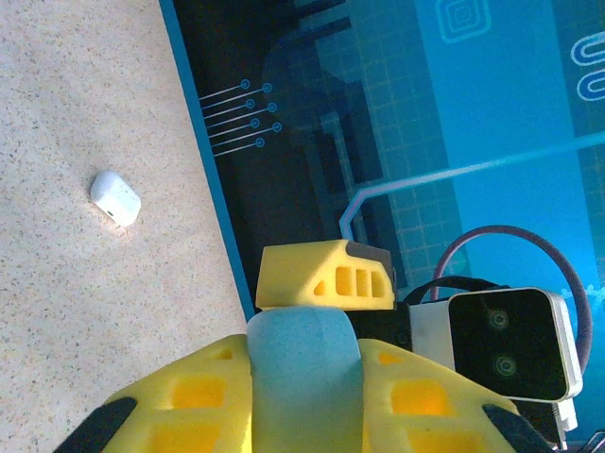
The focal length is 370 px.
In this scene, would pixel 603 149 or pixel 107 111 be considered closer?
pixel 107 111

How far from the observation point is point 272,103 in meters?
0.674

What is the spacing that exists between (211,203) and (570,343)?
0.572 m

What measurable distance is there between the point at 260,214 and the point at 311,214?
100 mm

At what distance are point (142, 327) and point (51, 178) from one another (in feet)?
0.604

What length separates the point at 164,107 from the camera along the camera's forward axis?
56.0 cm

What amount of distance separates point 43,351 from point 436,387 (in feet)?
1.115

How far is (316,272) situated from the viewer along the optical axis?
12.1cm

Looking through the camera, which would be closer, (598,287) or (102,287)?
(102,287)

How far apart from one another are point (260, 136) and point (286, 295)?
608 millimetres

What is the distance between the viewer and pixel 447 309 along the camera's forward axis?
0.167m

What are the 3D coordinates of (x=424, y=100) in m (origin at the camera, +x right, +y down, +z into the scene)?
(0.207, -0.212, 0.619)

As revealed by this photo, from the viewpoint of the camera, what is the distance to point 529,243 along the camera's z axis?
2.010 feet

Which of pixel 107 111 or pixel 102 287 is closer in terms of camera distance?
pixel 102 287

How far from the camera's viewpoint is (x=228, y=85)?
68.7cm

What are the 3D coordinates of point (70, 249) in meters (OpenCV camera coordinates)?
(-0.220, 0.023, 0.346)

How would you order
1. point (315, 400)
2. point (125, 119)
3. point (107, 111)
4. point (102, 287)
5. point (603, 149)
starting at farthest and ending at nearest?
1. point (603, 149)
2. point (125, 119)
3. point (107, 111)
4. point (102, 287)
5. point (315, 400)

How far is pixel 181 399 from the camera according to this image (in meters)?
0.070

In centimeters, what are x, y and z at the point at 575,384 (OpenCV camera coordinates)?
(10.2, 5.9, 13.6)

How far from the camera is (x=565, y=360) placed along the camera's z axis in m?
0.135

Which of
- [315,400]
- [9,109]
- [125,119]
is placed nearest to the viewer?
[315,400]

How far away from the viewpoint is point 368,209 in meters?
0.665

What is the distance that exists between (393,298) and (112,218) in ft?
1.126
